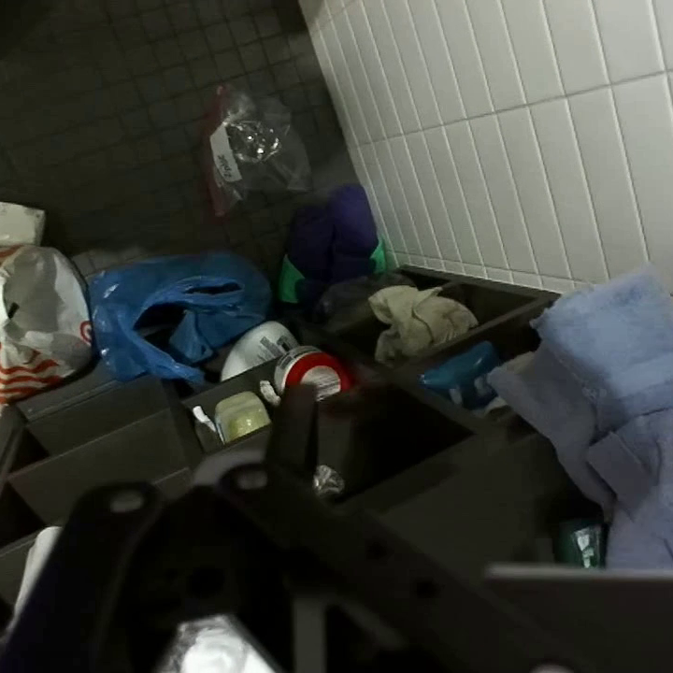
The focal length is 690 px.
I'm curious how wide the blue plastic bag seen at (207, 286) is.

31.6 centimetres

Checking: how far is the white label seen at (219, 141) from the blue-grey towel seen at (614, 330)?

90.7 centimetres

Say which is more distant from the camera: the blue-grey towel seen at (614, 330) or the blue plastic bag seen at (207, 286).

The blue plastic bag

